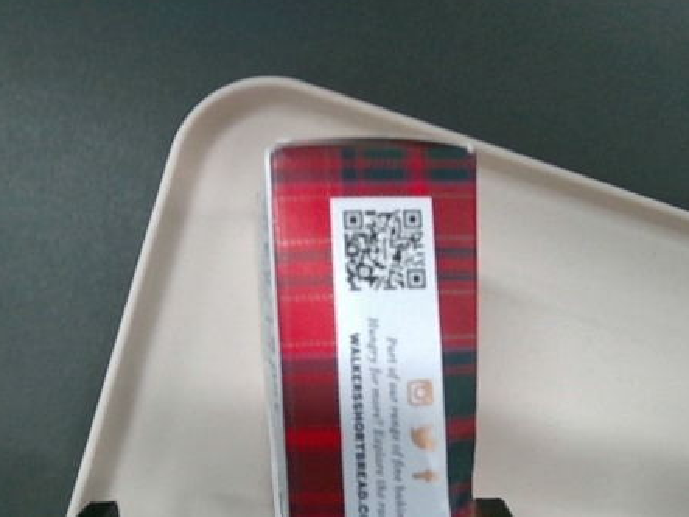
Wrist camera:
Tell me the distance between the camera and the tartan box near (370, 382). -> About 0.11 meters from the camera.
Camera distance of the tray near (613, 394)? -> It's 0.23 meters away.
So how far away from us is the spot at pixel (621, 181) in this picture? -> The spot at pixel (621, 181) sits about 0.24 meters away.
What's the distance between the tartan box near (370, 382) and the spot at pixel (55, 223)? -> About 0.14 meters.
